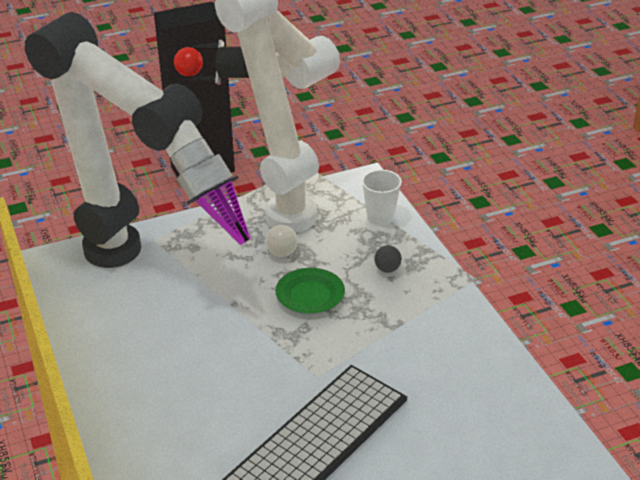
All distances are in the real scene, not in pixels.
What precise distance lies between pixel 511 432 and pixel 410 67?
108.64 inches

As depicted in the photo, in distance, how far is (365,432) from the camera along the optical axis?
6.349 ft

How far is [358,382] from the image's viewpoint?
2025mm

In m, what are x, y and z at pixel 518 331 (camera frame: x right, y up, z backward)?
(0.587, -0.271, -3.285)

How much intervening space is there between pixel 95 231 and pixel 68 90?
314 mm

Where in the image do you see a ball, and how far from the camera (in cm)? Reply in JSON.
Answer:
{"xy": [387, 258], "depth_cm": 225.4}

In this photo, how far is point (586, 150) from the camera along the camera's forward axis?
158.52 inches

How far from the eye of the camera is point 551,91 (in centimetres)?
435.0

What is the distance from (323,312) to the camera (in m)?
2.199

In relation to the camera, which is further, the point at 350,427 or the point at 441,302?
the point at 441,302

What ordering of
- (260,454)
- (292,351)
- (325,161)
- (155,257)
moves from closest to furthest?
(260,454)
(292,351)
(155,257)
(325,161)

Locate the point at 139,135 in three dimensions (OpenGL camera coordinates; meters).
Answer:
(-0.343, 0.199, -2.112)

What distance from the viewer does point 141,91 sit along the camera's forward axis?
6.807ft

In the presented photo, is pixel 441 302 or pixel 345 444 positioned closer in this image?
pixel 345 444

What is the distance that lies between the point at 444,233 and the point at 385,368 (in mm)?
1625

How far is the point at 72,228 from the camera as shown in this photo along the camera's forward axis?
12.123 ft

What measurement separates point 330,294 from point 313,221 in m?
0.235

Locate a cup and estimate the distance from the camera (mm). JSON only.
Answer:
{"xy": [381, 195], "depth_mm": 2352}

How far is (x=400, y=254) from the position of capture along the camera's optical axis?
2.274 metres
